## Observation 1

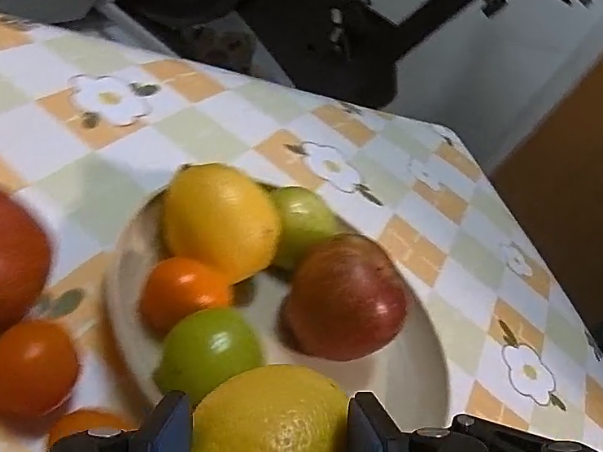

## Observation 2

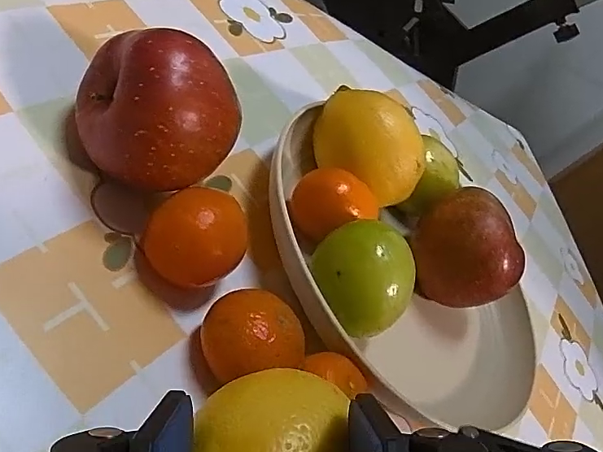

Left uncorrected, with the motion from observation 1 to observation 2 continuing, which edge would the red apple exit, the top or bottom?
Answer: Top
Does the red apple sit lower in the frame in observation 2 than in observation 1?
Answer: No
